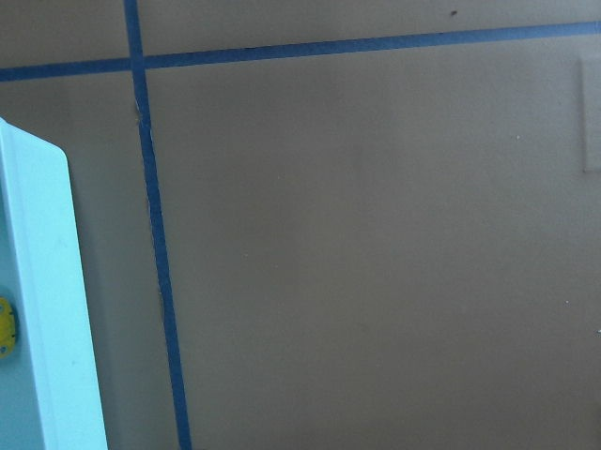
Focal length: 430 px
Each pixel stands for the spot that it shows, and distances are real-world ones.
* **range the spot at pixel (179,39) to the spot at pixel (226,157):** 10 cm.
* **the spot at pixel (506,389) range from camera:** 38 cm.
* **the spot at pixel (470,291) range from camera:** 37 cm.
